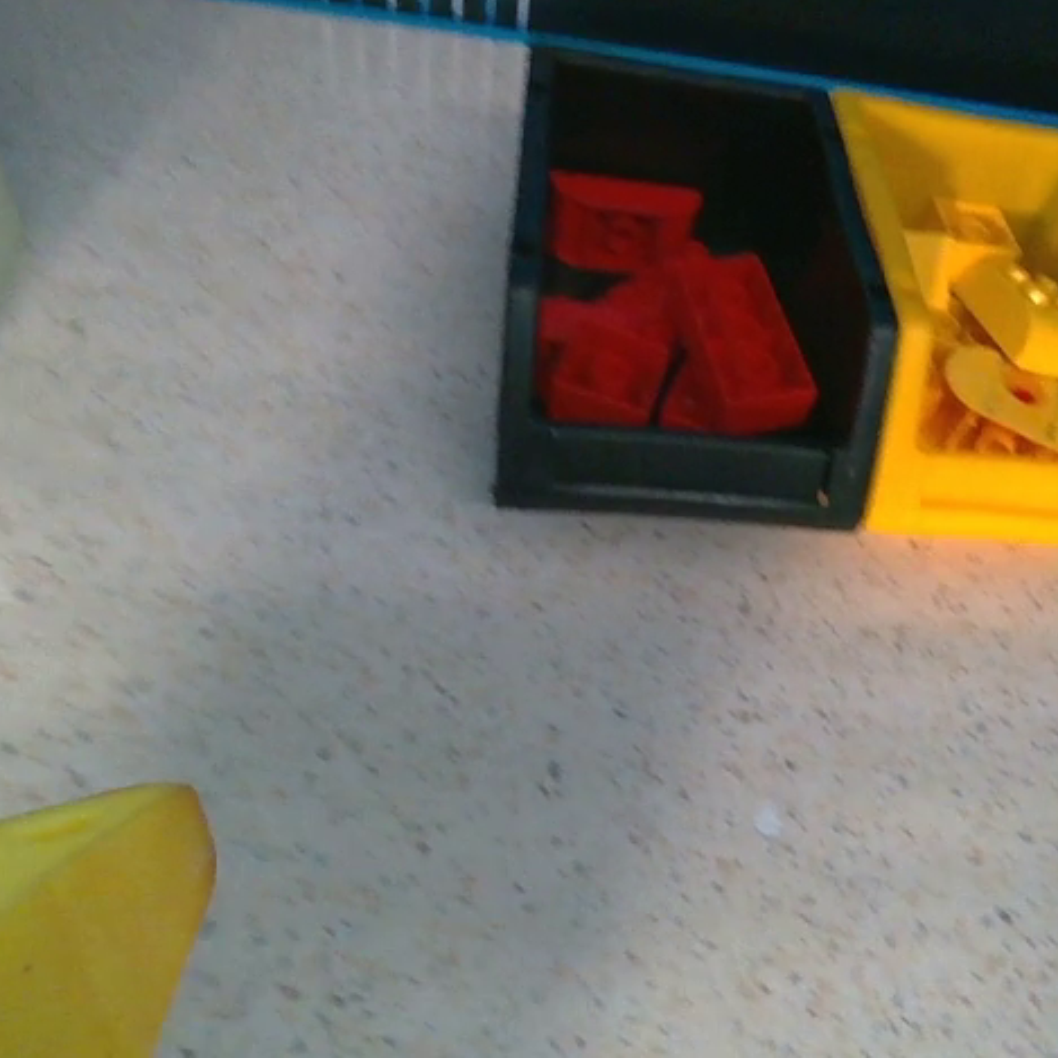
> Dragging the black bin at (759, 145) to the right in the image: toward the centre or away from the centre?
away from the centre
> Which half of a mirrored copy of this photo contains the part of the black bin at (759, 145), right or left?
left
